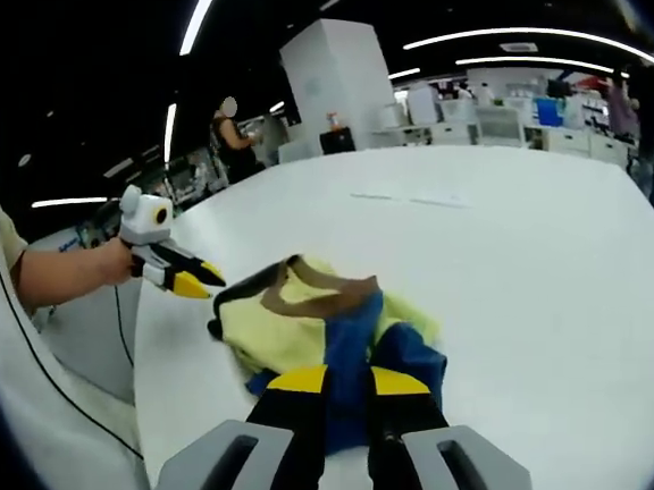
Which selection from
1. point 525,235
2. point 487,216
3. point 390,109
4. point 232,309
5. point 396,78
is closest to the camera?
point 232,309

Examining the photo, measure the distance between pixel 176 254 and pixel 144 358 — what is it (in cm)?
16.8

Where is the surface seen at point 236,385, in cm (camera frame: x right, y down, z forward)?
(-8.6, 12.9, 18.5)

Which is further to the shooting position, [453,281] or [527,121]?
[527,121]

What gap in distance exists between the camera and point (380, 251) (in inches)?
12.29

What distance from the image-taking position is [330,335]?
0.151 metres

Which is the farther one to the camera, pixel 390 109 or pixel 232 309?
pixel 390 109

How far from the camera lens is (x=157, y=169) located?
4541mm

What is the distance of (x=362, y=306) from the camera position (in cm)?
15.9

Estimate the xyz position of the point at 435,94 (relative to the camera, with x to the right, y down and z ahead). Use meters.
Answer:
(1.064, -1.540, 1.905)

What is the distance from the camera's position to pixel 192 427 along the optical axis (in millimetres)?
146

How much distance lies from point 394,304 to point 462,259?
0.400ft

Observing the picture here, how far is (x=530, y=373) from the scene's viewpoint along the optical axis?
0.106m

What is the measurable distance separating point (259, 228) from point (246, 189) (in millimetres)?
776

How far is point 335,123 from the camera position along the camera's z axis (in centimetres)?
266.7

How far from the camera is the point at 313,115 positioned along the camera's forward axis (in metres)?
2.971

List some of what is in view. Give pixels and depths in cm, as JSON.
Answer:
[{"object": "garment", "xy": [305, 328], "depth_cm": 16.1}, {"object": "table", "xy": [533, 282], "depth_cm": 17.3}]

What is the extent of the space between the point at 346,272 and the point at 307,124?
11.126 ft
